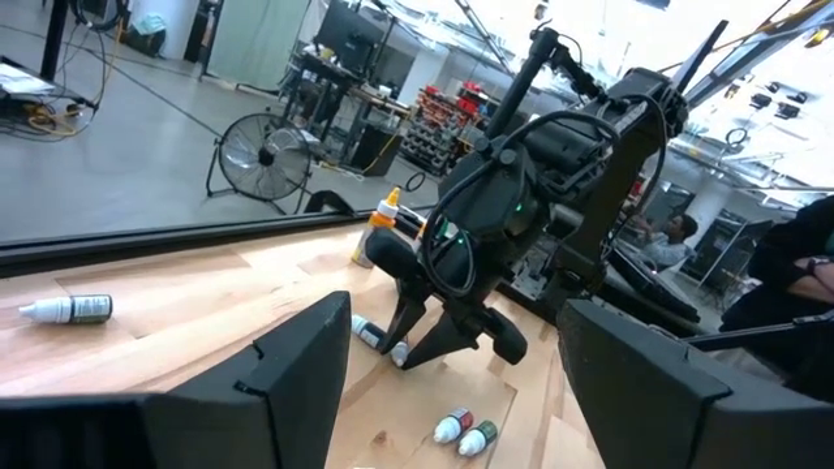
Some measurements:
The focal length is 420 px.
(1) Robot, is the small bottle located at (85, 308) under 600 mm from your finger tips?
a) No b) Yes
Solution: b
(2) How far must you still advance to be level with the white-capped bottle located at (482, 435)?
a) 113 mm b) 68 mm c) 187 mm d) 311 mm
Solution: c
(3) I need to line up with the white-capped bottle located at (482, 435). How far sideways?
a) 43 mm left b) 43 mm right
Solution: b
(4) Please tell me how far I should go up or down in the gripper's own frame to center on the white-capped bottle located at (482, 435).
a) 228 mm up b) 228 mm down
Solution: b
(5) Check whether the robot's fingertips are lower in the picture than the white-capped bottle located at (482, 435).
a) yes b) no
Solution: b
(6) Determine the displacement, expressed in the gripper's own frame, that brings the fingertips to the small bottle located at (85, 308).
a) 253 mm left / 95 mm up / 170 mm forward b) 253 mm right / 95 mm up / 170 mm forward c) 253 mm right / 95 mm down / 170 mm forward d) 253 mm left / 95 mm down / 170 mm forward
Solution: d
